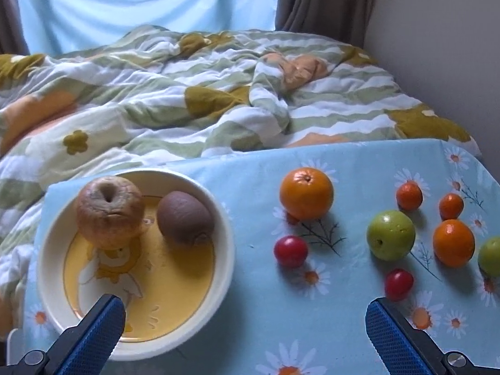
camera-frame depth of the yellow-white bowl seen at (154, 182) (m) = 0.302
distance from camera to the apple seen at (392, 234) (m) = 0.256
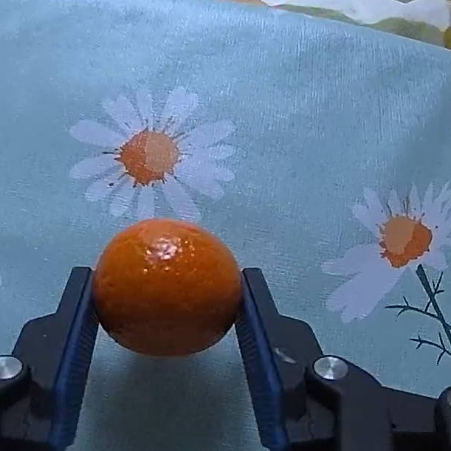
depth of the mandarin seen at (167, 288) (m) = 0.103
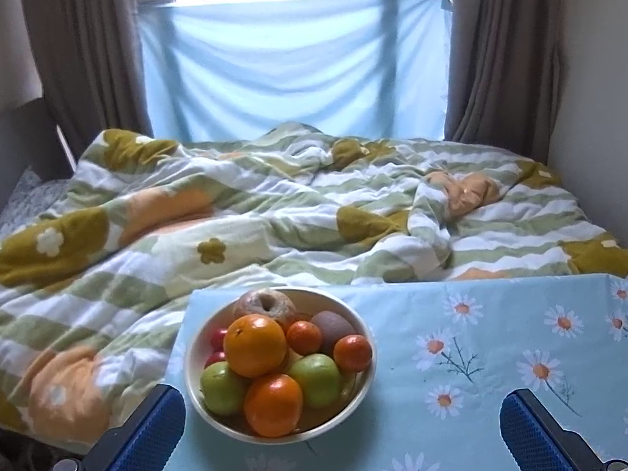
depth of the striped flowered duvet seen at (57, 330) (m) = 0.632
